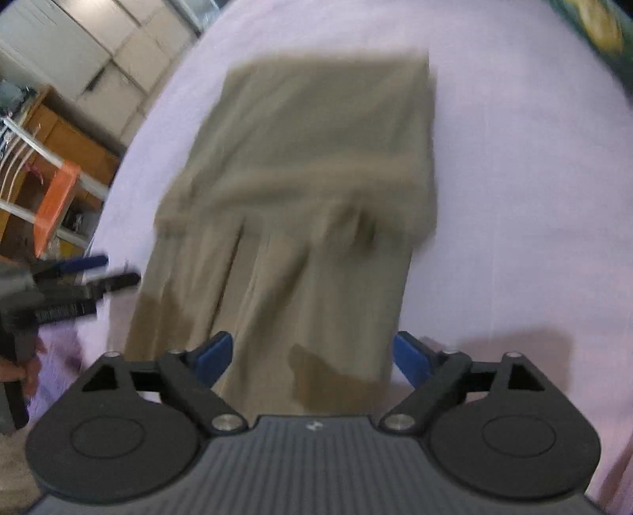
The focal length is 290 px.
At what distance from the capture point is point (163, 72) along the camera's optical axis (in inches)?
57.97

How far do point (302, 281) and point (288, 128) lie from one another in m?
0.14

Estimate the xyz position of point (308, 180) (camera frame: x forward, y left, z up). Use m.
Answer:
(0.223, 0.004, 0.064)

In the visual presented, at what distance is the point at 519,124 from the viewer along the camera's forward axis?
20.3 centimetres

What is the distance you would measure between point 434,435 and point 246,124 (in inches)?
11.04

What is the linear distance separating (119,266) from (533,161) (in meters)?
0.48

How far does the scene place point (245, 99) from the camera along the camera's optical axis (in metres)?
0.26

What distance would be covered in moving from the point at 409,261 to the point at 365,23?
14.21 inches

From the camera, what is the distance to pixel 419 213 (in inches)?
7.70

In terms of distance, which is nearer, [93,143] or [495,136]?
[495,136]

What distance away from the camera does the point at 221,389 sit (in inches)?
8.25

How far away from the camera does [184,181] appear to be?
0.29m

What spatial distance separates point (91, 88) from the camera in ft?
3.42

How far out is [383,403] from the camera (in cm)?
18.4

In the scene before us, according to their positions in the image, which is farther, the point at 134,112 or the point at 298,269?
the point at 134,112

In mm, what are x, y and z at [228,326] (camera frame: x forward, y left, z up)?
(234, 71, -52)

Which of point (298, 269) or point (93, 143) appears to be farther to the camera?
point (93, 143)

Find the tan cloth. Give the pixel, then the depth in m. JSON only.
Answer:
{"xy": [300, 190], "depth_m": 0.222}
